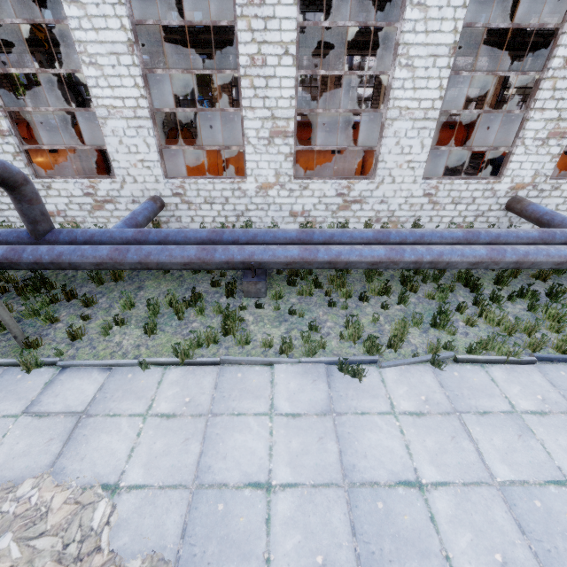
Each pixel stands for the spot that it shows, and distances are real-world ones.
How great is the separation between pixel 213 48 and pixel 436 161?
1846cm

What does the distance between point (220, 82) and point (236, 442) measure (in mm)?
26363

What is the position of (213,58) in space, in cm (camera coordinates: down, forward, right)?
(-1716, 2158, -536)

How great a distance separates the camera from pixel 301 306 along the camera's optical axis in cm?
688

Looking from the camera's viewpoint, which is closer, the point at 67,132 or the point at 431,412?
the point at 431,412

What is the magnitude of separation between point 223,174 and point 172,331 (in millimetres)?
8600

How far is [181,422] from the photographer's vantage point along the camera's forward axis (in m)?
4.46

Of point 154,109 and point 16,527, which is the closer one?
point 16,527

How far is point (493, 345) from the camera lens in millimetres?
5578

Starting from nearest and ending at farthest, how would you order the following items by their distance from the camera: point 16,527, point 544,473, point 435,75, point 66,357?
point 16,527 → point 544,473 → point 66,357 → point 435,75

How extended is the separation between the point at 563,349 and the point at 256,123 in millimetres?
9596

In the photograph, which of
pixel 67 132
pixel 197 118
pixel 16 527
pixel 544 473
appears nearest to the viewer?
pixel 16 527

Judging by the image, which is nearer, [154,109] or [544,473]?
[544,473]

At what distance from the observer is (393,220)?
35.3ft

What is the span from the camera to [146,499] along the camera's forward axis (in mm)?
3607

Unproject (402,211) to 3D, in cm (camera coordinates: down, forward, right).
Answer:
(-269, 1056, 444)

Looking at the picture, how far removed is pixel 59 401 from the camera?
468 centimetres

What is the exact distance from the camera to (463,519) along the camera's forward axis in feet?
11.3

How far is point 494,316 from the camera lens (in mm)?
6211

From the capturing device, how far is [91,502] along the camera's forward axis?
11.6 ft

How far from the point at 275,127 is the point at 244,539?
32.0 feet

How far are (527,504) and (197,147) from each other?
1110 centimetres

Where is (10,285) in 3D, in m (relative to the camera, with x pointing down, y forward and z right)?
(0.06, 7.59, -7.31)
